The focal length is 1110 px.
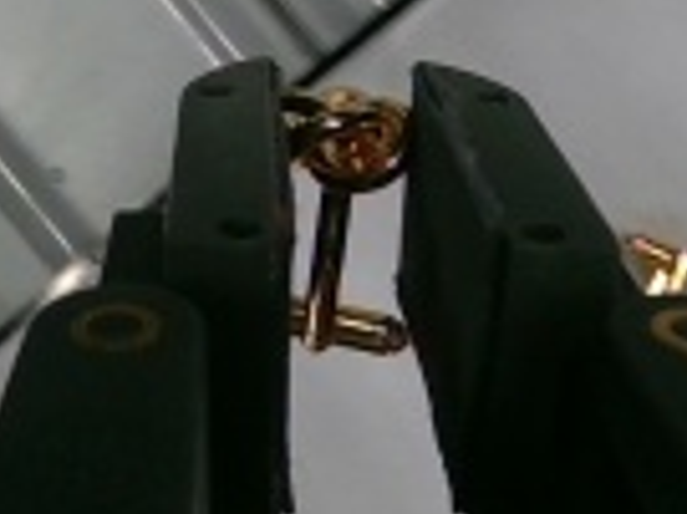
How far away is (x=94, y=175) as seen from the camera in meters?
0.175

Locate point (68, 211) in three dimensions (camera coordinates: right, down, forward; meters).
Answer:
(-0.044, -0.007, 0.176)

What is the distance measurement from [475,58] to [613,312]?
0.102 m

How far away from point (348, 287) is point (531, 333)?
0.104 metres

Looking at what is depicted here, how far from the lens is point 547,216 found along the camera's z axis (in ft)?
0.263

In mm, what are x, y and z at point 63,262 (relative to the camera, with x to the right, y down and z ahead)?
(-45, 1, 178)

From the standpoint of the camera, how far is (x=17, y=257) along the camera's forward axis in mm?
177

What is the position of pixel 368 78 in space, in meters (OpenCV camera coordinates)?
(0.004, -0.028, 0.173)

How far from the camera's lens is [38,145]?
0.173 m

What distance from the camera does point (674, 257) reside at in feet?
0.573

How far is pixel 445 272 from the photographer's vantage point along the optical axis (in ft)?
0.296

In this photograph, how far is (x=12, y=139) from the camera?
173 millimetres

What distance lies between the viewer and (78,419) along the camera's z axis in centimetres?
6.3

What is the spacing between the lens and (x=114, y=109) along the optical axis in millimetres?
173
